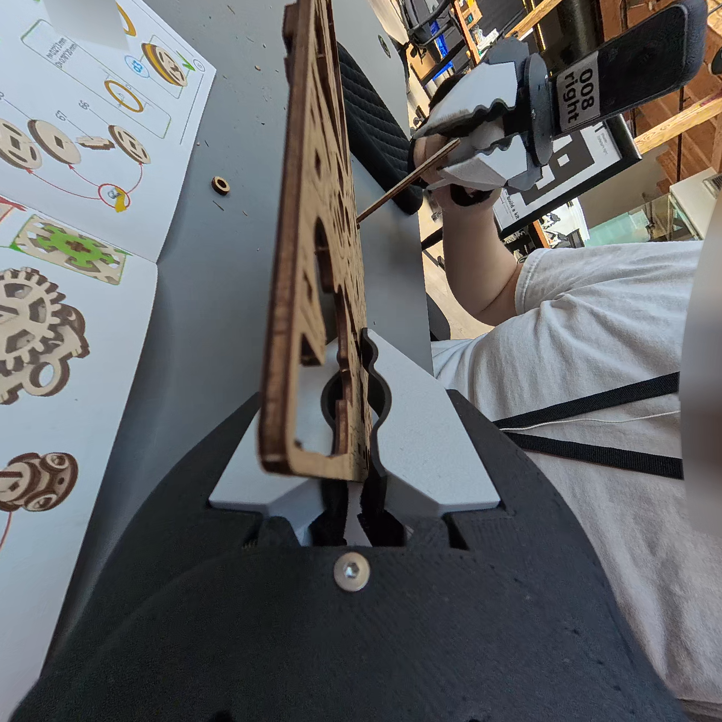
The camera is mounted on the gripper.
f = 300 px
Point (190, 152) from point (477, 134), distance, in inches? 7.1in
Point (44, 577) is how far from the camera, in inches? 3.1in
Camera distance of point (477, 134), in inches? 8.0in
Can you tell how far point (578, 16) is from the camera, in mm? 4657mm
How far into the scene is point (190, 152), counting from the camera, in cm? 15.6cm
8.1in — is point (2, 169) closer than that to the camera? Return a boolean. True
